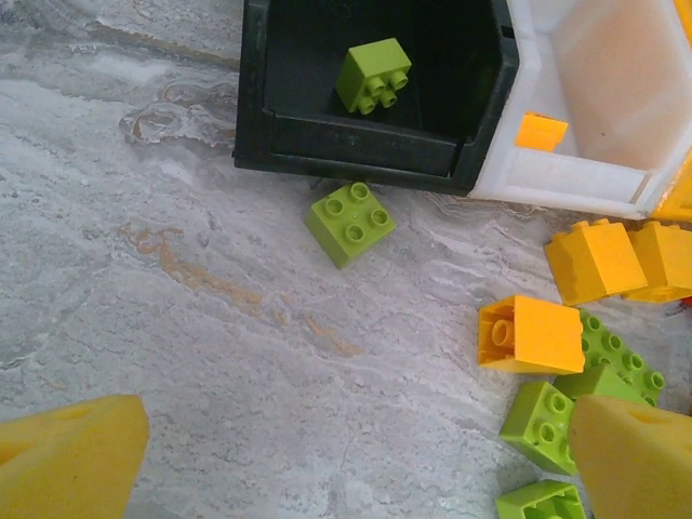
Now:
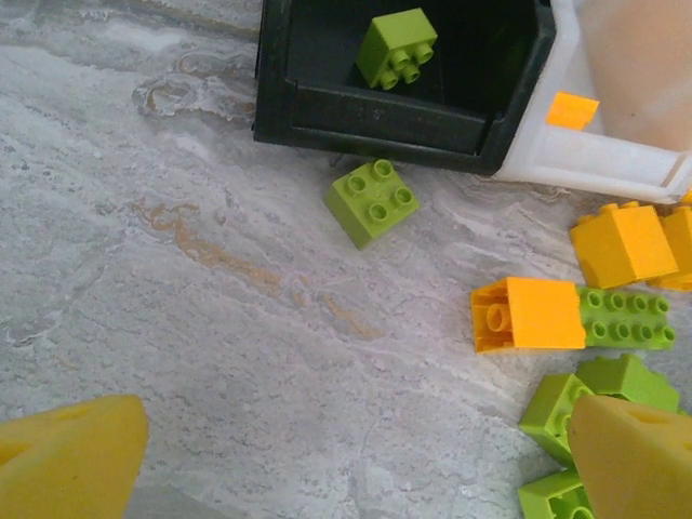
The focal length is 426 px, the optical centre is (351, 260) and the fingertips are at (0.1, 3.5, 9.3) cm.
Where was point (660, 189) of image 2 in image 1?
[629, 206]
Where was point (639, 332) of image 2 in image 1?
[608, 342]
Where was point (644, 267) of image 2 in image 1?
[616, 282]
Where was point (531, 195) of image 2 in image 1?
[507, 212]
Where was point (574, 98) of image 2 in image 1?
[543, 121]
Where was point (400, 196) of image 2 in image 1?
[376, 217]
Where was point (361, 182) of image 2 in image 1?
[338, 204]
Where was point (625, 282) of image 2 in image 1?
[599, 296]
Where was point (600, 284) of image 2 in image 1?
[576, 299]
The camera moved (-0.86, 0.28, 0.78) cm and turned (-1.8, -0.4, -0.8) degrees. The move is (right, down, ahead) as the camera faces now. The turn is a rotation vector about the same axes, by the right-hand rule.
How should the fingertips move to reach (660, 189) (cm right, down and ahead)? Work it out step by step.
Same point in image 1: (629, 206)
Lens distortion: small
Without the rotation = (629, 206) rotated by (1.8, 0.4, 0.8) degrees = (635, 196)
Disparity in x = 635 - 660 = -25 px
Pixels from centre = 635 - 351 = 284 px
Depth = (focal length × move right - pixels from centre × move ahead) / disparity = (426 × (-0.86) - 284 × 0.78) / (-25) = (-366.36 - 221.52) / (-25) = -587.88 / (-25) = 23.5 cm
Right of the camera ≈ 17.3 cm
Down from the camera ≈ -3.9 cm
From the fingertips = (right, down, depth) - fingertips = (17.3, -3.9, 23.5) - (0.1, 3.5, 9.3) = (17.2, -7.4, 14.2) cm
Is that point where the fingertips would close? no
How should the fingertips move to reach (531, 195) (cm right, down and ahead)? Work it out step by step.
Same point in image 1: (507, 212)
Lens distortion: small
Without the rotation = (507, 212) rotated by (1.8, 0.4, 0.8) degrees = (512, 200)
Disparity in x = 512 - 531 = -19 px
Pixels from centre = 512 - 351 = 161 px
Depth = (focal length × move right - pixels from centre × move ahead) / disparity = (426 × (-0.86) - 161 × 0.78) / (-19) = (-366.36 - 125.58) / (-19) = -491.94 / (-19) = 25.9 cm
Right of the camera = (x - centre x) × depth / focal length = (531 - 351) × 25.9 / 426 = 10.9 cm
Down from the camera = (y - centre y) × depth / focal length = (195 - 260) × 25.9 / 426 = -4.0 cm
From the fingertips = (right, down, depth) - fingertips = (10.9, -4.0, 25.9) - (0.1, 3.5, 9.3) = (10.8, -7.5, 16.6) cm
Is that point where the fingertips would close? no
